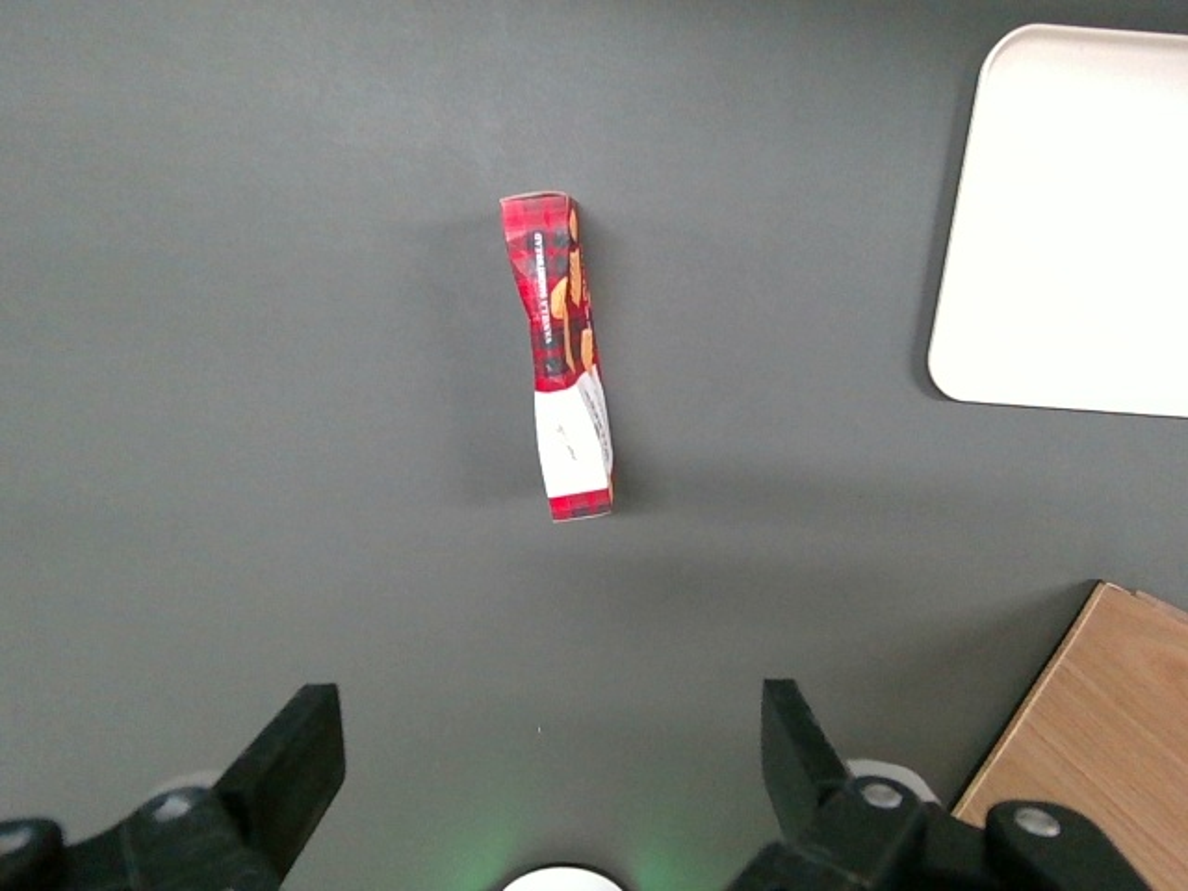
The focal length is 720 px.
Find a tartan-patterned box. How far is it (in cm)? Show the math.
Pixel: (542, 218)
Edge pixels: (536, 194), (584, 517)
Apparent size = √((584 − 536)² + (517 − 194)²) = 327 px
Physical size ≈ 21.2 cm
Distance from the camera = focal length × physical size / apparent size = 720 × 21.2 / 327 = 46.7 cm
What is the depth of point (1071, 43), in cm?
50.7
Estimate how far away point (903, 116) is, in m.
0.521
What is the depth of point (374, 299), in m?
0.554
